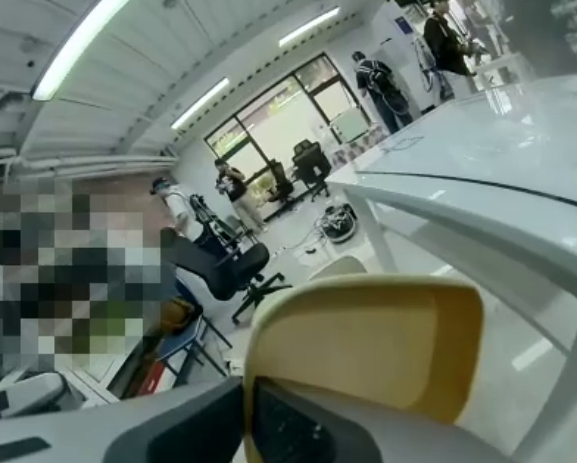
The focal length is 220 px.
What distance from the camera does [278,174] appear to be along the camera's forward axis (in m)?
5.15

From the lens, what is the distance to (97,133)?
7.984 ft

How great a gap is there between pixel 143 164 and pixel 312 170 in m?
3.14

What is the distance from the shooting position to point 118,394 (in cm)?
128.2

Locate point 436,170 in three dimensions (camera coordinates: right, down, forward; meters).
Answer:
(0.243, -0.104, 0.346)

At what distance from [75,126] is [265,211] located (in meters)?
4.21

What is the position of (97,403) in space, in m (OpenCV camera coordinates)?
(-1.074, 0.974, 0.754)

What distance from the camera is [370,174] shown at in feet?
1.76

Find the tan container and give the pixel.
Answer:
[371,339]

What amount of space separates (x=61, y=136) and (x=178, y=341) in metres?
2.90

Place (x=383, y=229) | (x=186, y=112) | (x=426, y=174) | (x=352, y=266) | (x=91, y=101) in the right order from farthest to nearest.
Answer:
1. (x=186, y=112)
2. (x=91, y=101)
3. (x=383, y=229)
4. (x=352, y=266)
5. (x=426, y=174)

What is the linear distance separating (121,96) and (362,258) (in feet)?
11.32

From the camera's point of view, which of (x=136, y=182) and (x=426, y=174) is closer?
(x=426, y=174)

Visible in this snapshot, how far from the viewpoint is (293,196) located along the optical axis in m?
5.34

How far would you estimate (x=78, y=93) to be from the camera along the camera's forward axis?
5.358 feet

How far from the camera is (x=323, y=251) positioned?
2.31 meters

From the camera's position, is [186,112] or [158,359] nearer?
[158,359]

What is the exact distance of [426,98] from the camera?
4556 millimetres
